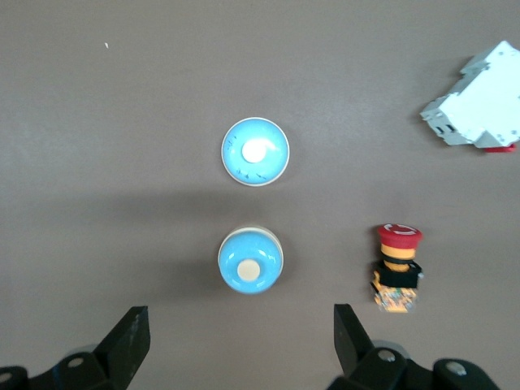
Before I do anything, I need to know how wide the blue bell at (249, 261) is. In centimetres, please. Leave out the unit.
5.9
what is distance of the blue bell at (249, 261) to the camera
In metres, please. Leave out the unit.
0.278
